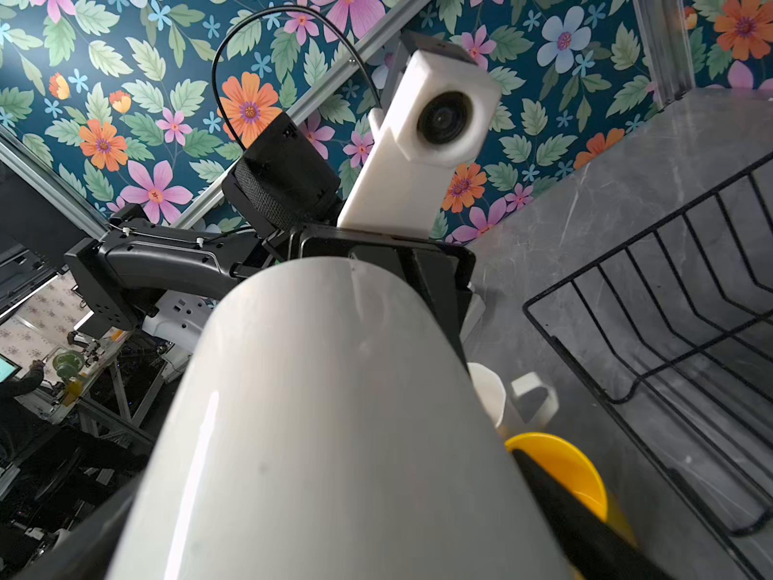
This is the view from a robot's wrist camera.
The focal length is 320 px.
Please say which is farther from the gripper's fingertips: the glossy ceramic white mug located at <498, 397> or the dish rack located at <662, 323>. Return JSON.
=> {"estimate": "dish rack"}
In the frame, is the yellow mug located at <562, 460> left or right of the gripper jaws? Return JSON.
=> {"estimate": "right"}
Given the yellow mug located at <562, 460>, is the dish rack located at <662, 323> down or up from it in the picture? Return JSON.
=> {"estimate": "up"}
